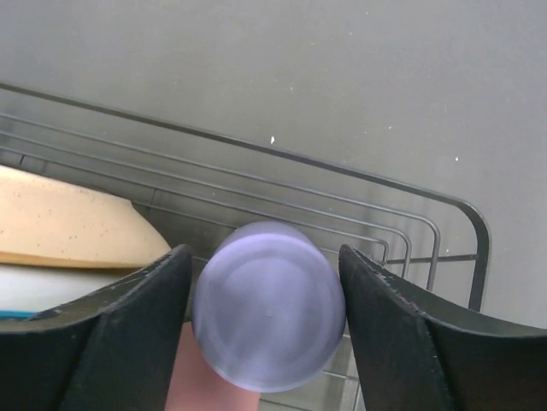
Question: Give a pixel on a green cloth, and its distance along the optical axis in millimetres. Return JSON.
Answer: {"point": null, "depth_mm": null}

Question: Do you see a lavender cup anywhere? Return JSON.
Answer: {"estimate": true}

